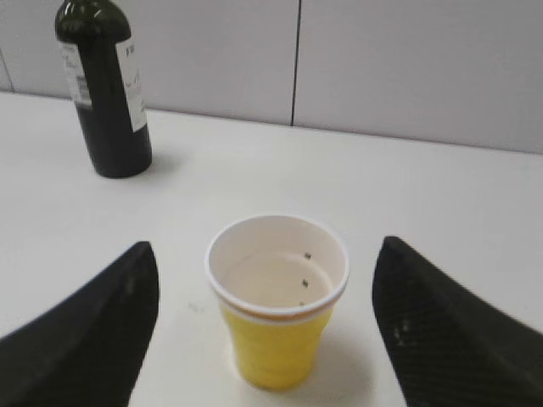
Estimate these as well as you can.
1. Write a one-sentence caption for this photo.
Two dark gripper fingers flank a yellow object with a white top on a pale surface, with a dark bottle behind.
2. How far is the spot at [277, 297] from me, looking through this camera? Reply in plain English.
Approximately 234 millimetres.
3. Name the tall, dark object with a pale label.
a bottle
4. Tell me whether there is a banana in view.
No, there isn't.
